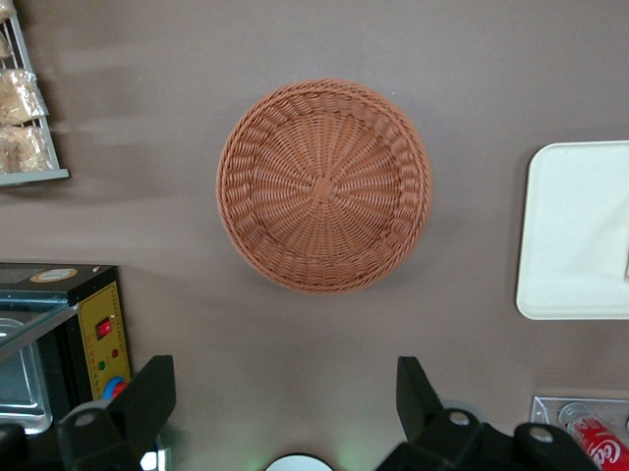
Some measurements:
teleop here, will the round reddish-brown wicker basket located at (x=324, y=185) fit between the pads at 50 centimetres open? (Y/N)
Y
